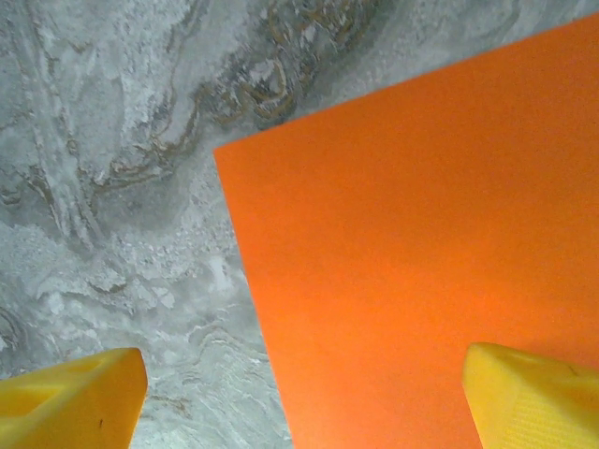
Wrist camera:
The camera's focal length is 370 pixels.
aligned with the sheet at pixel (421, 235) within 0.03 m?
No.
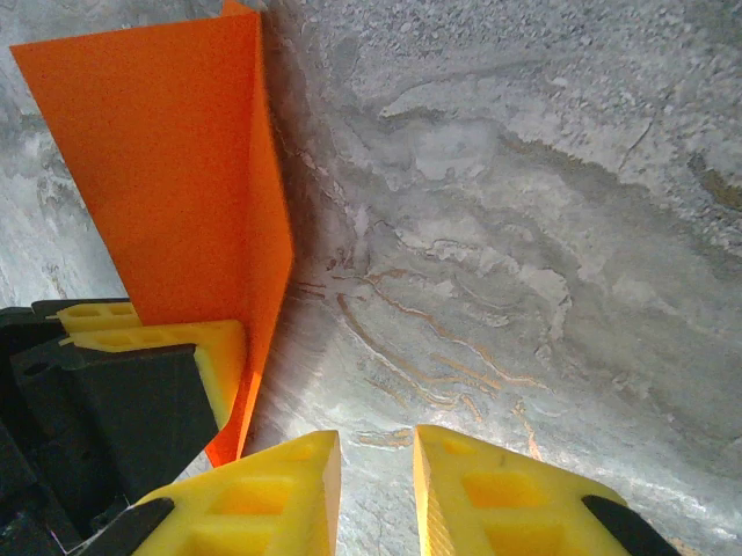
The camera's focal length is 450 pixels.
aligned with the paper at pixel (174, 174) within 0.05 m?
No.
